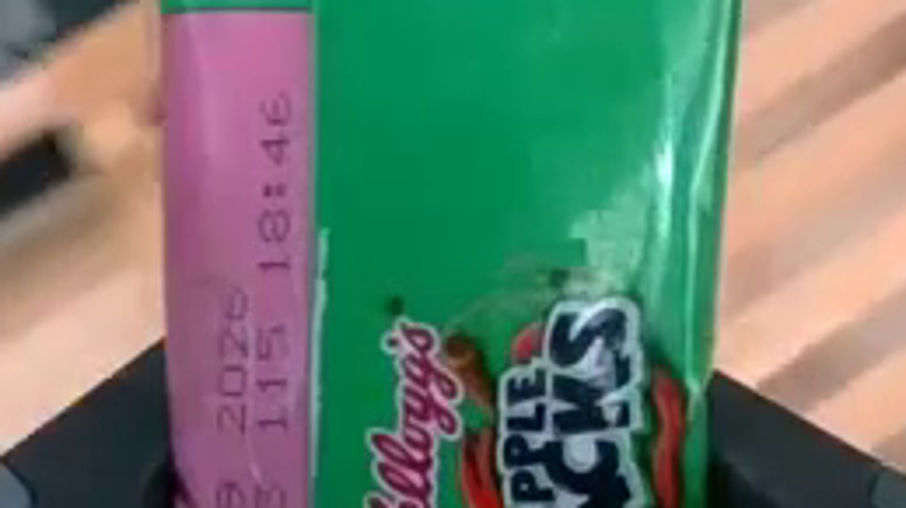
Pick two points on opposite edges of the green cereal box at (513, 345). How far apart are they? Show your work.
True size ≈ 3.6 cm
Endpoints: (169, 345), (711, 345)
Size in the image = 711 - 169 = 542 px
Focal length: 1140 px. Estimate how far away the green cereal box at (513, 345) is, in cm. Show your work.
Depth = focal length * true size / size in the image = 1140 * 3.6 / 542 = 7.6 cm
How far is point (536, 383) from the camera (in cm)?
7.4
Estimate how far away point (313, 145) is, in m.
0.07
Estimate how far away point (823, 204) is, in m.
0.27
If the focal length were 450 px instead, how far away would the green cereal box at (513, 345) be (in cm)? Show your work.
Depth = focal length * true size / size in the image = 450 * 3.6 / 542 = 3.0 cm
